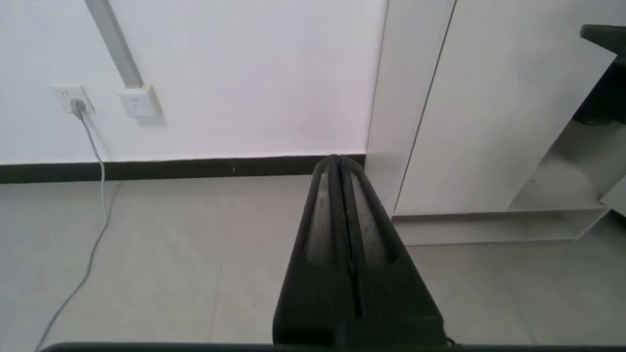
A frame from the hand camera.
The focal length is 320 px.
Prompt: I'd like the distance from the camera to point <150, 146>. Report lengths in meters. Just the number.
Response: 0.770

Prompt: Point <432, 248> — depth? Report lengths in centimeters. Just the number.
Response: 73.2

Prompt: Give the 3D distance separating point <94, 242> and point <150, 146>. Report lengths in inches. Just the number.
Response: 10.0

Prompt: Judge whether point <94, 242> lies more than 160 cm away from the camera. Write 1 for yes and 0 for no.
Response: 0

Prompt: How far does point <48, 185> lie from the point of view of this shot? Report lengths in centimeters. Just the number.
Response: 82.7

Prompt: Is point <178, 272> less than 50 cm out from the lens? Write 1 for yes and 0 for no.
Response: 0

